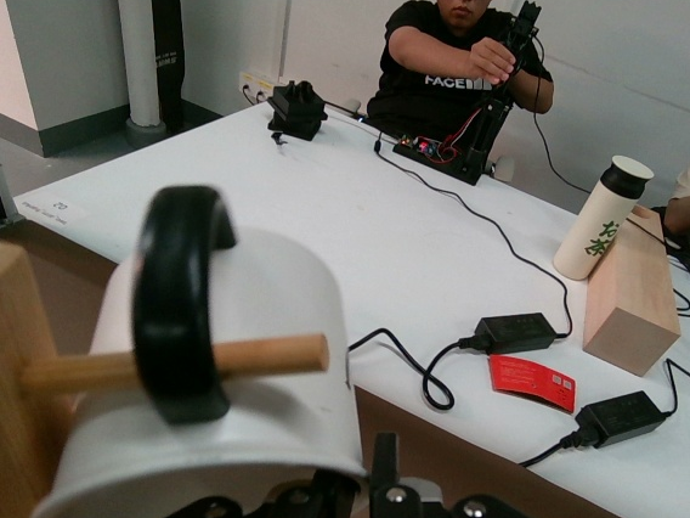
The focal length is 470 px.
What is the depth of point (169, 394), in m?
0.099
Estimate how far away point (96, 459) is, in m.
0.105
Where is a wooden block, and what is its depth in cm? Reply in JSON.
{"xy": [633, 326], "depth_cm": 64.2}
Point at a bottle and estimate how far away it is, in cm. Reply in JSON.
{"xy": [620, 187], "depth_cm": 72.7}
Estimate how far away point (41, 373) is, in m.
0.106
